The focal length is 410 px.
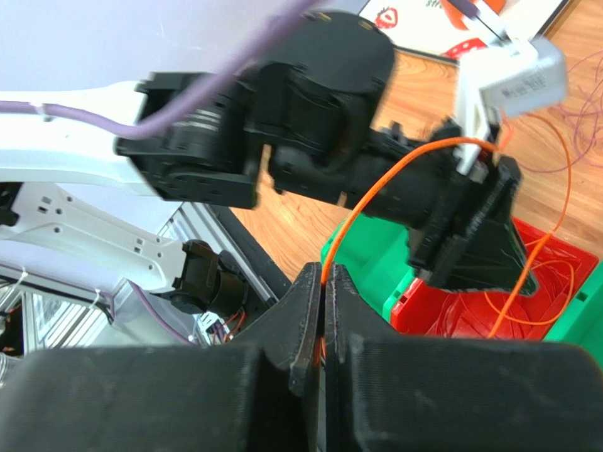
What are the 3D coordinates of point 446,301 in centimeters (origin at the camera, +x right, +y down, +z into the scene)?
(15.6, 8.0, 42.6)

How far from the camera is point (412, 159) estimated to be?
24.4cm

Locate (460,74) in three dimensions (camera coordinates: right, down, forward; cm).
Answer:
(9.0, -8.6, 22.3)

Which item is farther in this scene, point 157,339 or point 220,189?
point 157,339

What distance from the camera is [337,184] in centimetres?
25.4

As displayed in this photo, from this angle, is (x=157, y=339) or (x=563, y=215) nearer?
(x=563, y=215)

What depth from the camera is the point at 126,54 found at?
67.3cm

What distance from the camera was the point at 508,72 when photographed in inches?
7.84

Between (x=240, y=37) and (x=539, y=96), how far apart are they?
64.9 cm

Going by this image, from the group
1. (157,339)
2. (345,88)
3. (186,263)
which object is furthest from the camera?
(157,339)

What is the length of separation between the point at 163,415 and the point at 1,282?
878 millimetres

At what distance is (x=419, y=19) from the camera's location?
0.657m

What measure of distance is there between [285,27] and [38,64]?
599 millimetres

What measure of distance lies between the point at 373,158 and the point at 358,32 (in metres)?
0.075

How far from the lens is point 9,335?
3.948ft

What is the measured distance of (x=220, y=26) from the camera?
71.9 centimetres

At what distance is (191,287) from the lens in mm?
526
